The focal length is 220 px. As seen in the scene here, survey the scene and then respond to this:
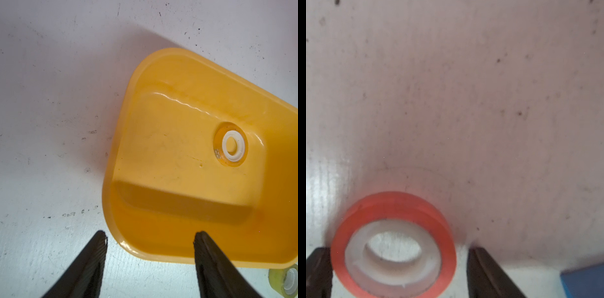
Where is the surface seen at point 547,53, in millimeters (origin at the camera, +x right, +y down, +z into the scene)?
(29, -30, 79)

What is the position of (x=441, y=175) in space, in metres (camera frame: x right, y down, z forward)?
(-0.006, 0.010, 0.088)

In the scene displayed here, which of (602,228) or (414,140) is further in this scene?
(602,228)

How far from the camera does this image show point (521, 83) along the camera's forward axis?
0.264 ft

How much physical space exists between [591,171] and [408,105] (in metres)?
0.074

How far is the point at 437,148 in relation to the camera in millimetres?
84

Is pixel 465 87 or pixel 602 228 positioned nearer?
pixel 465 87

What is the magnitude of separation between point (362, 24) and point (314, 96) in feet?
0.095

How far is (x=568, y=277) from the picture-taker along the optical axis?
110 millimetres

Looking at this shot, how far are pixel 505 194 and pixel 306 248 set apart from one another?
9.2cm

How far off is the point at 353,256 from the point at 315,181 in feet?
0.112

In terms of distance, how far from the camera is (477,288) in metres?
0.091

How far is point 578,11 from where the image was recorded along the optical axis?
76 millimetres

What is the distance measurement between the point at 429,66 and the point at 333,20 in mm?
34

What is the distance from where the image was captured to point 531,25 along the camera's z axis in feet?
0.245

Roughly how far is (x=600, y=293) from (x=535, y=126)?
69 mm

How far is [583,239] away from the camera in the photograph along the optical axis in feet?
0.354

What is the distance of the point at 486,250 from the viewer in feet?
0.313

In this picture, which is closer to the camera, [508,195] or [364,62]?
[364,62]

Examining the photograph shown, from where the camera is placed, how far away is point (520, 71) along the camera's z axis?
7.9 cm

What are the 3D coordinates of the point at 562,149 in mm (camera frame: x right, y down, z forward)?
(38, 0, 92)
